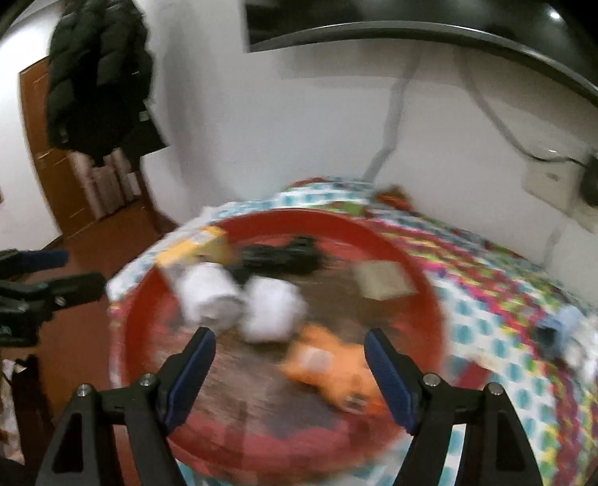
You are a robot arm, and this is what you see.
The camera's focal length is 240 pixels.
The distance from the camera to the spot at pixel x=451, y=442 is 11.5 cm.
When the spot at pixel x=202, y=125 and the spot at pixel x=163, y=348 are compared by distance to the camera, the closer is the spot at pixel x=163, y=348.
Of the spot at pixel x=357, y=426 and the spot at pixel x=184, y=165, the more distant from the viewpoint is the spot at pixel x=184, y=165.
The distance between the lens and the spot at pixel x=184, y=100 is 73.7 cm.
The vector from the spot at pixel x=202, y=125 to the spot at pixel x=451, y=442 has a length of 96.6 cm.
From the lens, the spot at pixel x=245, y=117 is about 59.2 cm away.
